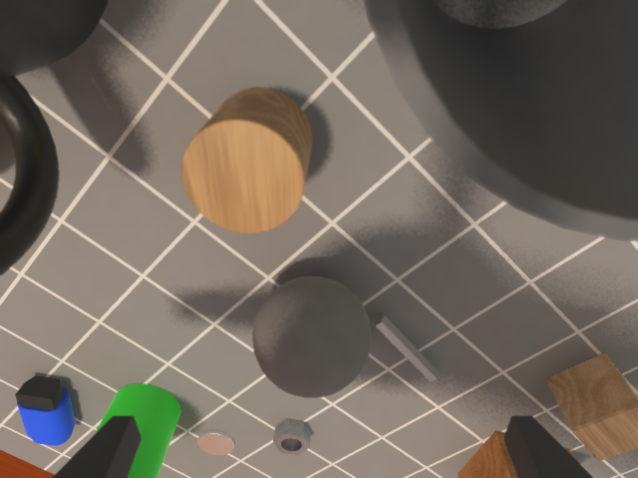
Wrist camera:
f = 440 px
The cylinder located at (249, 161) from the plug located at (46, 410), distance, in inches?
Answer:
7
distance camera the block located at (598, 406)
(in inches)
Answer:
7
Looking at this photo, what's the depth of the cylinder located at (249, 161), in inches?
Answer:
4
